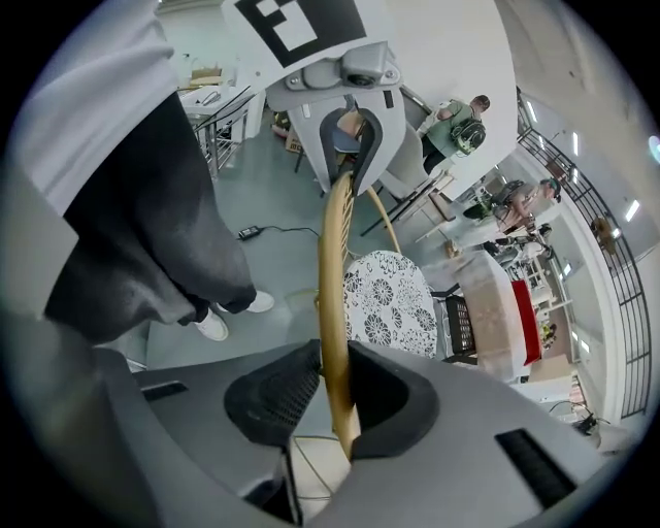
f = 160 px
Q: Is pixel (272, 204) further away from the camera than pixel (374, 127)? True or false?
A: true
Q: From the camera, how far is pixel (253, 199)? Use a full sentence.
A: Pixel (253, 199) has a depth from the camera of 959 millimetres.
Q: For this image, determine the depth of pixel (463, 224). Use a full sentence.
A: From where the picture was taken, pixel (463, 224) is about 2695 millimetres away.
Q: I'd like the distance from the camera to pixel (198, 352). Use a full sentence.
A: The depth at pixel (198, 352) is 515 millimetres.
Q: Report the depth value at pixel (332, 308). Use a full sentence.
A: The distance between the lens and pixel (332, 308) is 92 millimetres.
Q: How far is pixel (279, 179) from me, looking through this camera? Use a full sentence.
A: Looking through the camera, pixel (279, 179) is about 1118 millimetres away.
